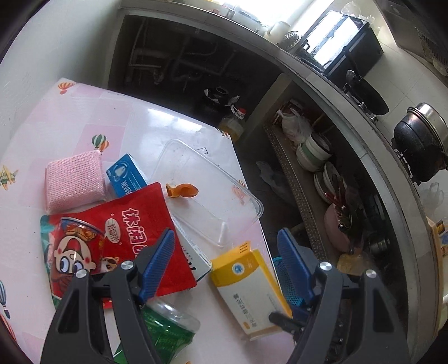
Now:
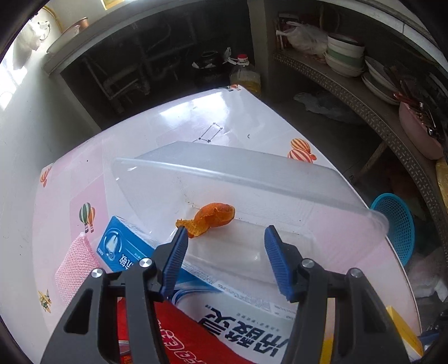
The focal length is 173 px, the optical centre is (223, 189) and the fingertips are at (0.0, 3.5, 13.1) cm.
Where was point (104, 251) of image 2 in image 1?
[112, 173]
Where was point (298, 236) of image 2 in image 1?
[219, 221]
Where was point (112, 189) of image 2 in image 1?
[127, 141]
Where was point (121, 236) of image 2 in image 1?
[128, 169]
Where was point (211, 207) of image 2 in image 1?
[189, 184]
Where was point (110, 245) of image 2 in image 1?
[118, 171]
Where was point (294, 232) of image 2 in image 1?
[218, 218]
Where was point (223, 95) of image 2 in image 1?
[218, 136]
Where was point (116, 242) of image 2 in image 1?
[123, 171]
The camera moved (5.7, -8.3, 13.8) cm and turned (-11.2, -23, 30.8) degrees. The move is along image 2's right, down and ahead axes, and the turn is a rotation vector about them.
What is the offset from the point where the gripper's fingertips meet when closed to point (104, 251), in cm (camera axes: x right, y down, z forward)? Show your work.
In image 1: (112, 173)
Lens distortion: too large to triangulate
Estimated depth: about 14.1 cm
Right of the camera: about -12.5 cm
Down from the camera: about 6.6 cm
Offset = (right, down, depth) - fingertips = (-12.5, 6.6, 14.1) - (0.0, 3.5, 13.1) = (-12.5, 3.1, 1.0) cm
If I closed now, would that point be between the fingertips? no
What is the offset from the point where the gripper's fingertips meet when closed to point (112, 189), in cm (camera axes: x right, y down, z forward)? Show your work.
In image 1: (127, 141)
Lens distortion: large, but it mostly cancels out here
With the camera's turn undone = (127, 141) rotated by (11.2, 23, -30.8) degrees = (182, 148)
Shift in x = 182 - 112 = 70 px
Pixels from centre = 182 - 223 = -41 px
Depth = (focal length * move right - pixels from centre * move ahead) / shift = (173 * 5.7 - (-41) * 13.8) / 70 = (986.1 - (-565.8)) / 70 = 1551.9 / 70 = 22.2 cm
Right of the camera: about -16.8 cm
Down from the camera: about 0.1 cm
Offset = (right, down, depth) - fingertips = (-16.8, 0.1, 22.2) - (0.0, 3.5, 13.1) = (-16.8, -3.4, 9.1) cm
If I closed now, would that point be between the fingertips? no
